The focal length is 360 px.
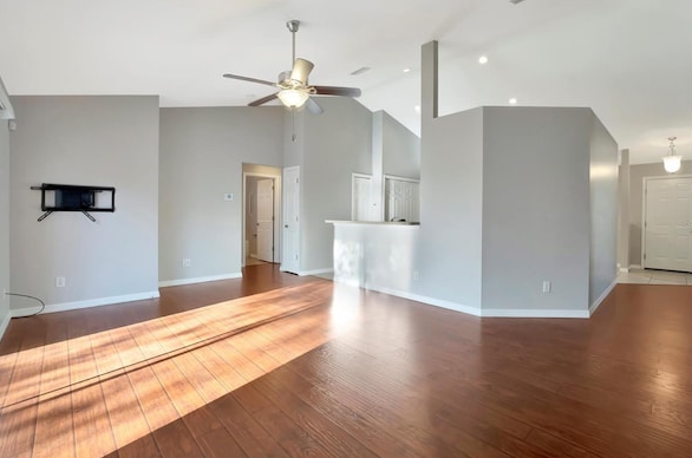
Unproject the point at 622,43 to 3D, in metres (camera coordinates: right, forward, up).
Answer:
(3.29, 4.22, 2.21)

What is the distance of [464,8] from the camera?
3837 millimetres

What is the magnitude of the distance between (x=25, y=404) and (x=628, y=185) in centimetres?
1003

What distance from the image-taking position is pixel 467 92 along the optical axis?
20.4 feet

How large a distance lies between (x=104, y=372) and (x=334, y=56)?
4080 mm

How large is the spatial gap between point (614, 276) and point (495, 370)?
16.1 ft

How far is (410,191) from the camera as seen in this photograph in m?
8.85

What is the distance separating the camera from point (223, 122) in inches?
248

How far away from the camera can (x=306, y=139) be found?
6.77 meters

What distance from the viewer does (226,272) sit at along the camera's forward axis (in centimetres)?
643

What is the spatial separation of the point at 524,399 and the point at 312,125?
5777 mm

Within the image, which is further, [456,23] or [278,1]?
[456,23]

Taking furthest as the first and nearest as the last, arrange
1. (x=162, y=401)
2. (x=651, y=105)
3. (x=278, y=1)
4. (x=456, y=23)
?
(x=651, y=105)
(x=456, y=23)
(x=278, y=1)
(x=162, y=401)

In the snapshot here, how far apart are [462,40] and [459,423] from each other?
4.50 m

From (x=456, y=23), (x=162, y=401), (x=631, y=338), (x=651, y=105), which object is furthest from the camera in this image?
(x=651, y=105)

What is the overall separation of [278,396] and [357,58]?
4.21m

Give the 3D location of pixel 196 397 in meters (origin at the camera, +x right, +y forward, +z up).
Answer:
(-0.97, 2.35, -1.09)

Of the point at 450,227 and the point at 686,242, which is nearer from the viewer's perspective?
the point at 450,227

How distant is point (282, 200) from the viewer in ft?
24.2

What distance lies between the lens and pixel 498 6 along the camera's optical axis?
3.81 metres

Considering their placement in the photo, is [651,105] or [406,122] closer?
[651,105]

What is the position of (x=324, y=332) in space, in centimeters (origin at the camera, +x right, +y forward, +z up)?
(-22, 364, -104)

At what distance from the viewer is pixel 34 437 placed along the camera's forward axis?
6.36ft
